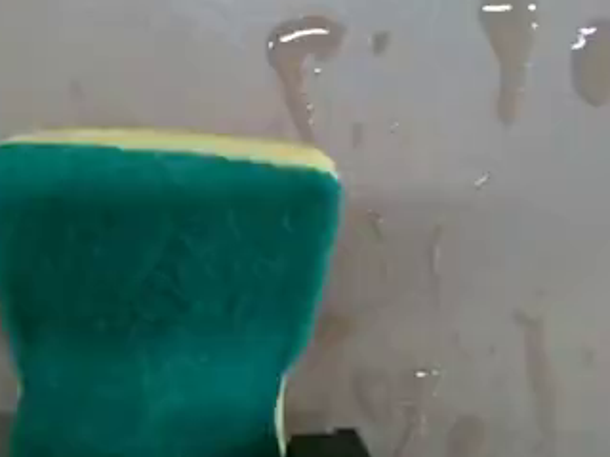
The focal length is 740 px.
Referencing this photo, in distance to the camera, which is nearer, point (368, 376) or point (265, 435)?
point (265, 435)

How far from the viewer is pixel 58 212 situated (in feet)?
0.411

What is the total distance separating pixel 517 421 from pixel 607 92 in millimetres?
80

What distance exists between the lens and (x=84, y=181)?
12.4 centimetres

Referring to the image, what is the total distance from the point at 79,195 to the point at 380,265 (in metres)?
0.077

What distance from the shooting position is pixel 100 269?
0.422ft

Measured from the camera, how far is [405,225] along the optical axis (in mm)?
175

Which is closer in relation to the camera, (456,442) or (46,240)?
(46,240)

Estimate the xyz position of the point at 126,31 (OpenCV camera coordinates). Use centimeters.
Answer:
(-3.9, -4.4, 15.9)

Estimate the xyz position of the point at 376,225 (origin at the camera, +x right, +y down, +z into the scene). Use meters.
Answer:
(0.016, -0.001, 0.174)

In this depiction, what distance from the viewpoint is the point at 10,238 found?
12.7 cm

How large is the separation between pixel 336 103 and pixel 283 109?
0.012 metres

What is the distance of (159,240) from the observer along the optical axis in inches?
5.04

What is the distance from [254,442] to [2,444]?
0.231ft

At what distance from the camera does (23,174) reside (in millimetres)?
125

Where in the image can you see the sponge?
(145, 379)

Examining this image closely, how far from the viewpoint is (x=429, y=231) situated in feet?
0.577

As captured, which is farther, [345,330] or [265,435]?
[345,330]
